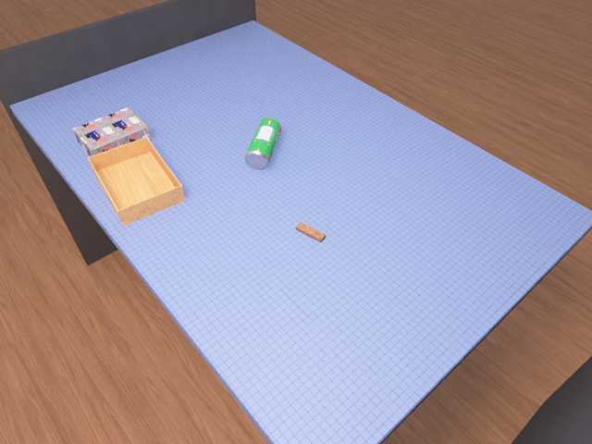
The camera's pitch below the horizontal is 47°.
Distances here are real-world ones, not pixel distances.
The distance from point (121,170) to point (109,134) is 10 cm.
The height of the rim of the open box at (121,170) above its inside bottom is 4 cm.
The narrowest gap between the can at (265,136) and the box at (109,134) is 24 cm.
